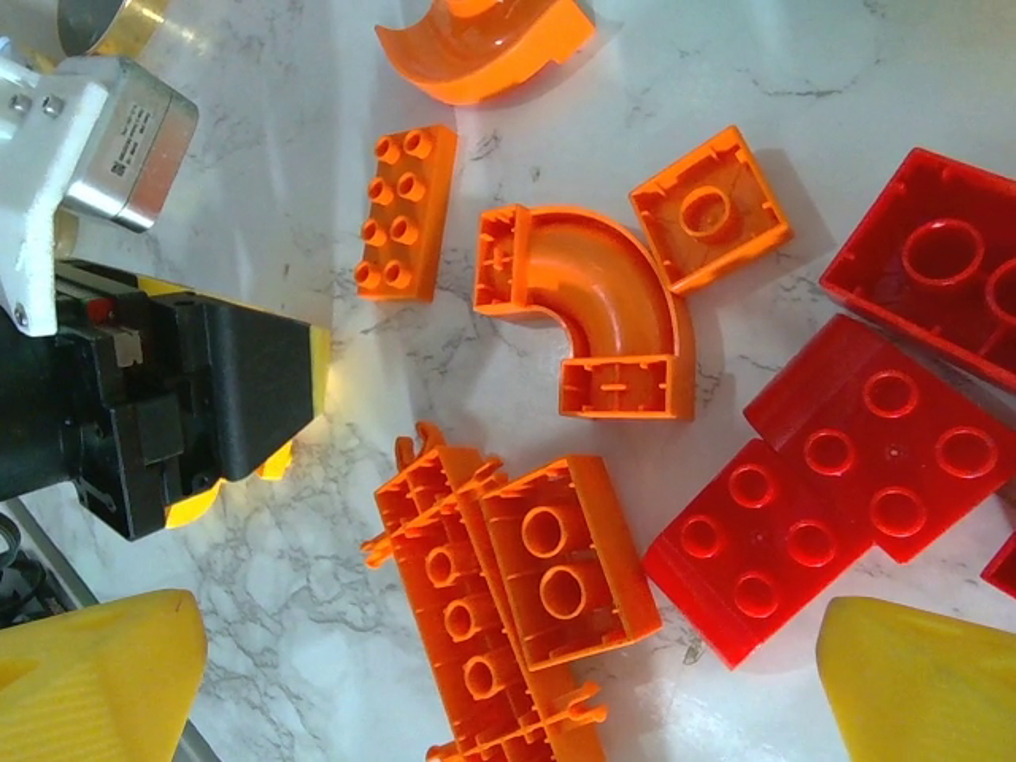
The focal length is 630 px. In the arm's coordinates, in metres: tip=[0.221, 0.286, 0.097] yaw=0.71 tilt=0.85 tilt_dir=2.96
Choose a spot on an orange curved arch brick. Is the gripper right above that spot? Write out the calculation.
Orange curved arch brick: pixel (596, 318)
Where the gripper would land: (681, 584)
Gap right in the picture ≈ -0.022 m
Gap up in the picture ≈ 0.070 m
Picture right, in the arm's axes = (cos(yaw), sin(yaw)) = (cos(0.71), sin(0.71)) = (0.758, 0.652)
Picture up, in the arm's axes = (-sin(yaw), cos(yaw)) = (-0.652, 0.758)
Move = gap right · picture right + gap up · picture up = -0.022 · (0.758, 0.652) + 0.070 · (-0.652, 0.758) = (-0.062, 0.039) m
New position = tip + move = (0.221, 0.286) + (-0.062, 0.039) = (0.159, 0.325) m
Length of the move = √((-0.062)² + 0.039²) = 0.073 m
Lined up (within 0.02 m)? 0.073 ≥ 0.02, so no
